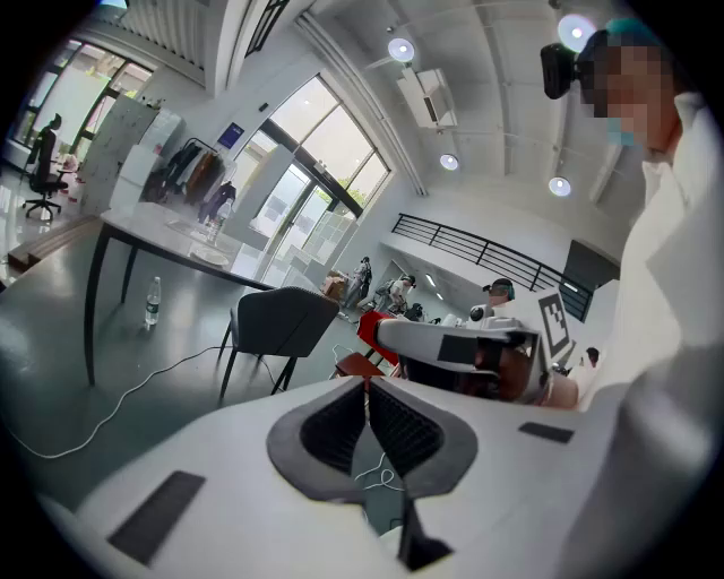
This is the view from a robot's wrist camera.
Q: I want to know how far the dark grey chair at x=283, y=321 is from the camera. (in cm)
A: Roughly 66.5 centimeters from the viewpoint.
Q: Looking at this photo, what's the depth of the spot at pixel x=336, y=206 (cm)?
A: The spot at pixel x=336, y=206 sits about 451.1 centimeters away.
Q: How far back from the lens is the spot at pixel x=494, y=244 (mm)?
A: 3862 millimeters.
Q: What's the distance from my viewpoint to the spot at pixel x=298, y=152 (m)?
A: About 3.154 meters.
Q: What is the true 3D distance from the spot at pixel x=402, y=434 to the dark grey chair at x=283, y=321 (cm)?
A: roughly 69.7 centimeters
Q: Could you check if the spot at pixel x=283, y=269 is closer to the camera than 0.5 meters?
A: no
